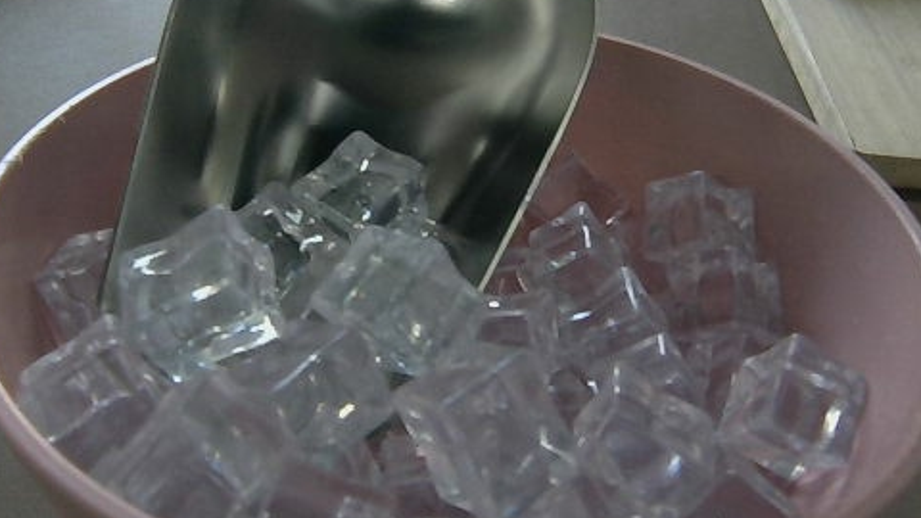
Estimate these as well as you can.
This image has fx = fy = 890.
What's the minimum gripper opening that fits around the ice seen at column 194, row 290? No need to be exact. Tell me briefly.
Answer: About 3 cm, judging by the image.
